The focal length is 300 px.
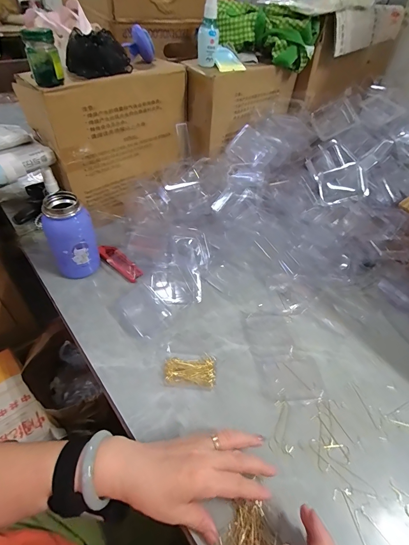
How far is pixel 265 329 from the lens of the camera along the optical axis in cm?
49.6

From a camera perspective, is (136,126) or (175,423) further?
(136,126)

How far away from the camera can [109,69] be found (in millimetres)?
487

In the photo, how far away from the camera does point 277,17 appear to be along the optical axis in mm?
607

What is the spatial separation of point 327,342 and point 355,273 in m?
0.179

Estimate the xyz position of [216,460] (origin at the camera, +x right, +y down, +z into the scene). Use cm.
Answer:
(1.2, 19.5, 31.5)

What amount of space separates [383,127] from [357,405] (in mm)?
603

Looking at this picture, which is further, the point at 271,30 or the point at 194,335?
the point at 271,30

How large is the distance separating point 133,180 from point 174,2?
17.44 inches

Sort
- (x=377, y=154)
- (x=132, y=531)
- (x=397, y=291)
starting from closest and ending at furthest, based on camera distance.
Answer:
(x=132, y=531)
(x=397, y=291)
(x=377, y=154)

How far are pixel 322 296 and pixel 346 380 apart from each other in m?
0.154

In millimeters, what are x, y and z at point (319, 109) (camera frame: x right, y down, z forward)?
(261, -370, 673)

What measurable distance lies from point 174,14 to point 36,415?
967mm

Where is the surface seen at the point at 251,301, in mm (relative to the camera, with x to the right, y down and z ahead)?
(85, 52, 536)

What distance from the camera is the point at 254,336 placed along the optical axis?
48.4 cm

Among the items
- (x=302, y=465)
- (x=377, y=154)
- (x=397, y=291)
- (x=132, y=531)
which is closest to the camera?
(x=302, y=465)

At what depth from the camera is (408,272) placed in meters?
0.593

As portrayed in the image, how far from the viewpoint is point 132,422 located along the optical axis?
0.384 meters

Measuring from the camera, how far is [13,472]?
0.289 metres

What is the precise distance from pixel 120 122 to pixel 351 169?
481 mm

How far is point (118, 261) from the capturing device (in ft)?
1.842

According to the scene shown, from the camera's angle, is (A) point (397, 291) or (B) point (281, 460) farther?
(A) point (397, 291)

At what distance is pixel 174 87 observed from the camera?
57.8 cm
